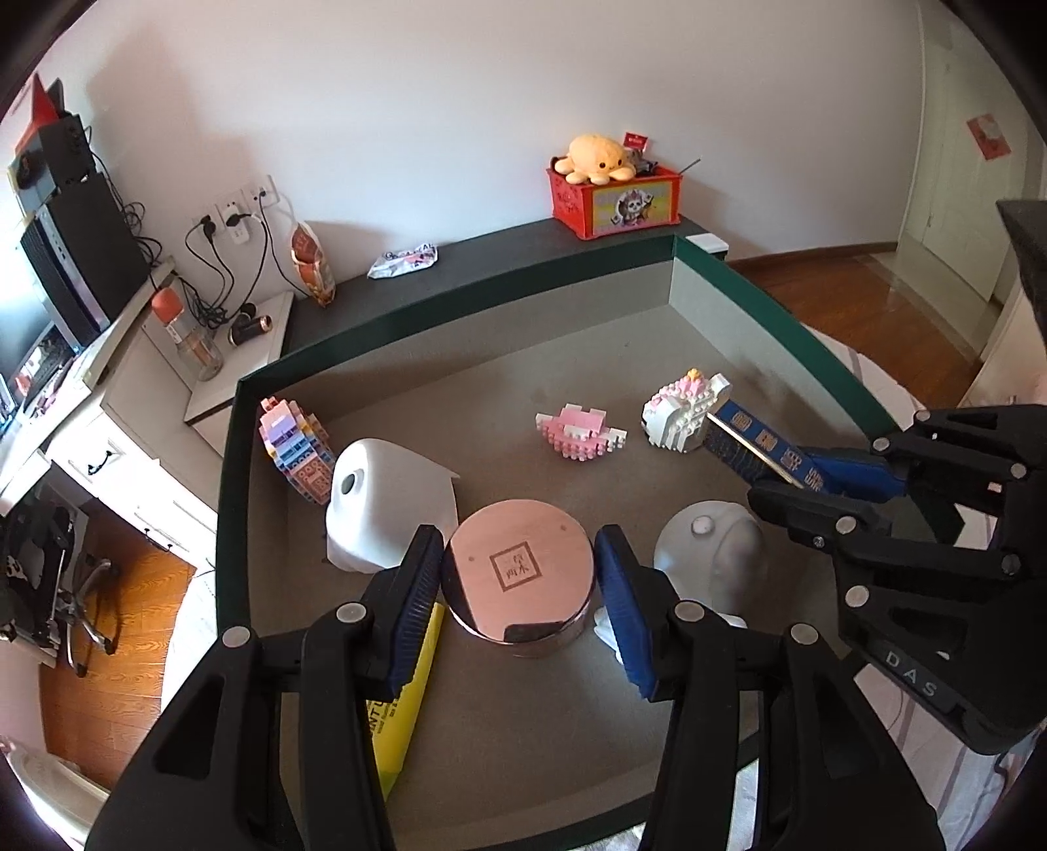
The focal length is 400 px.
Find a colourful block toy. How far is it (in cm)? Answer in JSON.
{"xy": [580, 435], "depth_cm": 17.9}
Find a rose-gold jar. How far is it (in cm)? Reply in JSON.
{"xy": [517, 562], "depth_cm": 11.2}
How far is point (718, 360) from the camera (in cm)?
22.1
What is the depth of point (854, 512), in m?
0.09
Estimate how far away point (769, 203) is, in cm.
125.6
